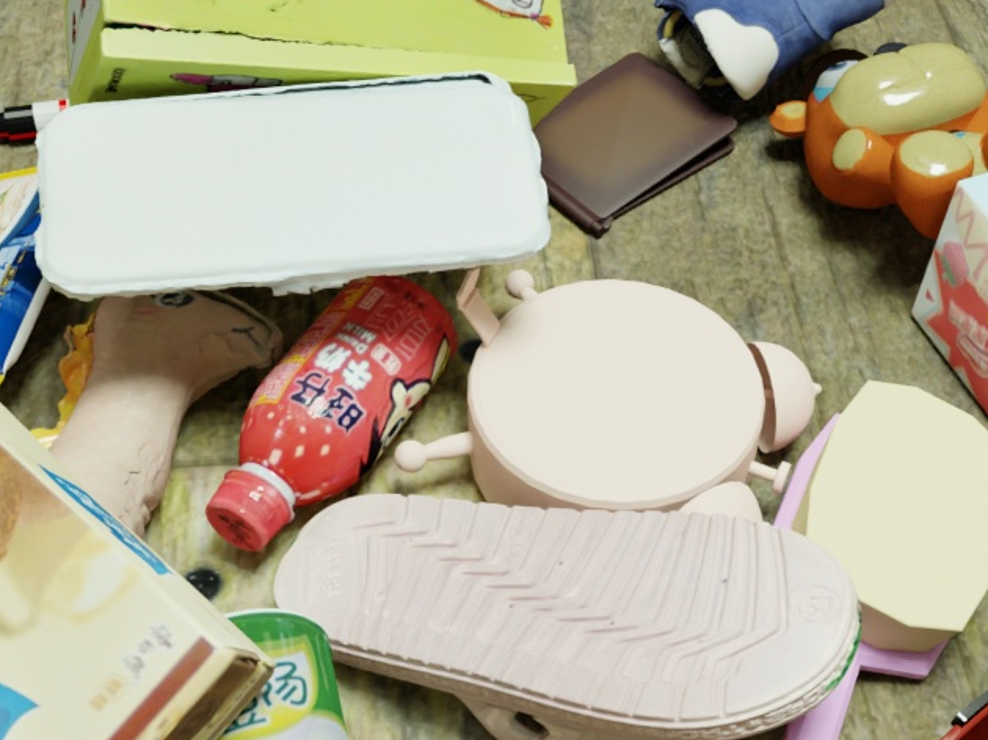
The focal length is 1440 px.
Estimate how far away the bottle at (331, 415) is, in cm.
63.0
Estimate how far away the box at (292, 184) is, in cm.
63.8
